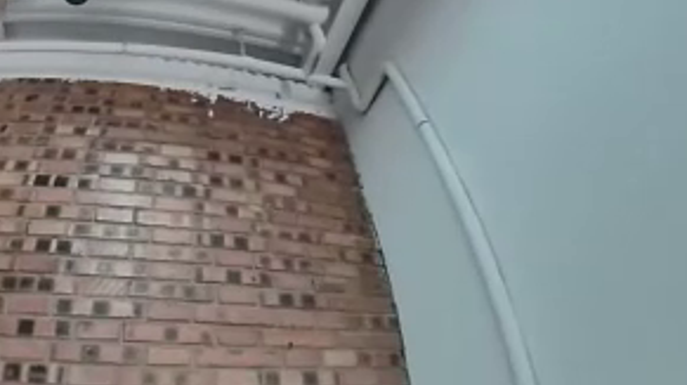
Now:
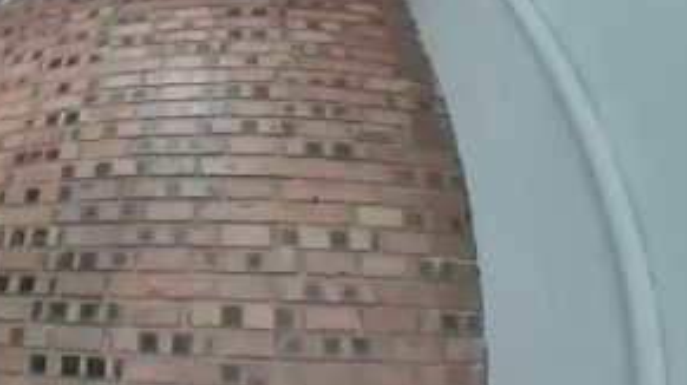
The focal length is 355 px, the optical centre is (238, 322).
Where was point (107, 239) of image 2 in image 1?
[110, 381]
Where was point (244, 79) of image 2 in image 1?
[226, 228]
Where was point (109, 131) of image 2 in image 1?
[104, 267]
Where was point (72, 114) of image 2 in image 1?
[63, 243]
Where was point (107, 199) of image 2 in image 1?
[107, 340]
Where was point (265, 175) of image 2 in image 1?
[249, 323]
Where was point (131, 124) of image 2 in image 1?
[125, 263]
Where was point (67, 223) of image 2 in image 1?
[66, 360]
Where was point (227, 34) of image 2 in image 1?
[209, 179]
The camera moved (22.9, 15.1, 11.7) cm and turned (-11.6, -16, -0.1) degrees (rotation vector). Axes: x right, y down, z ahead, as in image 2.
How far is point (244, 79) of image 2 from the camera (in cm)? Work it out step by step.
In image 1: (226, 228)
Lens distortion: too large to triangulate
Depth by eye ≈ 83.1 cm
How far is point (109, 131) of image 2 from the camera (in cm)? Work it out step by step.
In image 1: (104, 267)
Lens distortion: too large to triangulate
Depth by eye ≈ 81.5 cm
